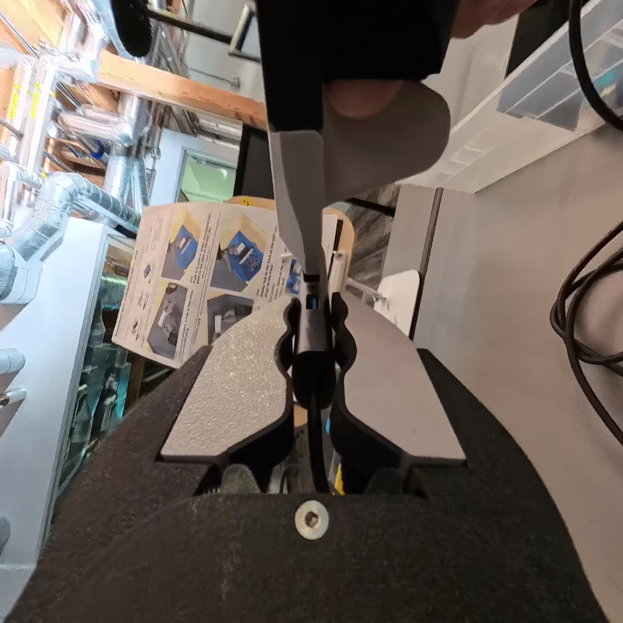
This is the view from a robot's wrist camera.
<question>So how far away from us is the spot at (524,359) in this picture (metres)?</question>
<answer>Approx. 0.250 metres</answer>
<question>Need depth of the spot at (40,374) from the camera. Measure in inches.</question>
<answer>Approx. 95.3 inches</answer>
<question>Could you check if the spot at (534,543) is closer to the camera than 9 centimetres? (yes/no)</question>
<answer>Yes</answer>
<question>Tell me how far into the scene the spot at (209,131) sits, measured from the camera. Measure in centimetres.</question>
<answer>Approx. 435.2 centimetres</answer>
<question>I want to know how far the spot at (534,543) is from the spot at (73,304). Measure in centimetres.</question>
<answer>Approx. 315.6 centimetres</answer>
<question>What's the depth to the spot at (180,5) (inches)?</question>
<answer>Approx. 157.4 inches</answer>
